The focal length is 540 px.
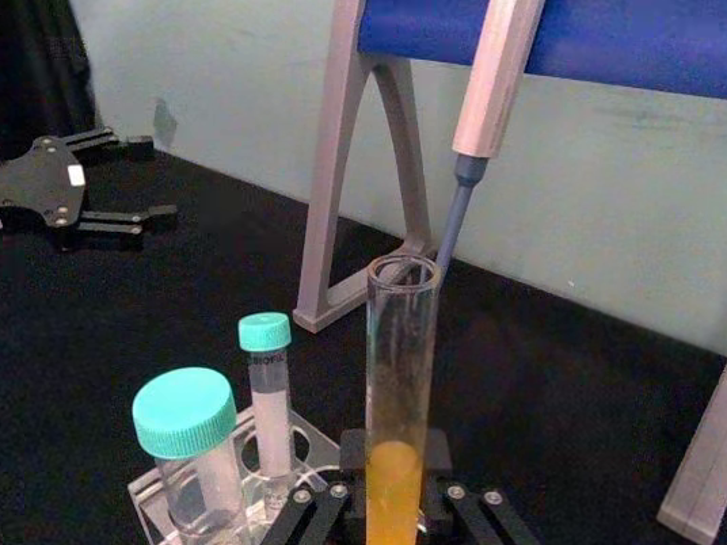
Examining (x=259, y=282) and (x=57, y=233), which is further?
(x=259, y=282)

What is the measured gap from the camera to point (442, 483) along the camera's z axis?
14.1 centimetres

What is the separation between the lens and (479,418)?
0.342 metres

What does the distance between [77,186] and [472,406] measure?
0.967 feet

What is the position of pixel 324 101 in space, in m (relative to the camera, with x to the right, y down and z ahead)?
(-0.027, -0.119, 0.371)

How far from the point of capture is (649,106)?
0.366 metres

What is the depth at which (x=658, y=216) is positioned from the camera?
389 millimetres

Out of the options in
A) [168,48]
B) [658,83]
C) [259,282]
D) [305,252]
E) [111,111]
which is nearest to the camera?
[658,83]

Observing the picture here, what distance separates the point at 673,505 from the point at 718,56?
8.59 inches

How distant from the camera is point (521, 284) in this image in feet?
1.577

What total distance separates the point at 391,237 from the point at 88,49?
0.640 metres

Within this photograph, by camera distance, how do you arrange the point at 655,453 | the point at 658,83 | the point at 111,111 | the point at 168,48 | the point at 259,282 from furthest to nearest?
the point at 111,111 > the point at 168,48 > the point at 259,282 > the point at 655,453 > the point at 658,83

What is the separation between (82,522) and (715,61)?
377 mm

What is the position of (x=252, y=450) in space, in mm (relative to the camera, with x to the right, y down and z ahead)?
(-50, 81, 242)

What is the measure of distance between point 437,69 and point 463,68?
0.026 m

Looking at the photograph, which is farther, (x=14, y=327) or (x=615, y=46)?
(x=14, y=327)

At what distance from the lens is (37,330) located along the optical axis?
0.427m

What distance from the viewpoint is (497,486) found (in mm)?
299

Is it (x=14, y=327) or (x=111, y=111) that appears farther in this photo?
(x=111, y=111)

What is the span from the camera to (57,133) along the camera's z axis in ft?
2.913

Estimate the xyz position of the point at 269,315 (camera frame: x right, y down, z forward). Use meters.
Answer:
(-0.041, 0.019, 0.233)

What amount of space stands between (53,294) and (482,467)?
393 mm

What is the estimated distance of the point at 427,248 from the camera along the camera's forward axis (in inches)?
20.22
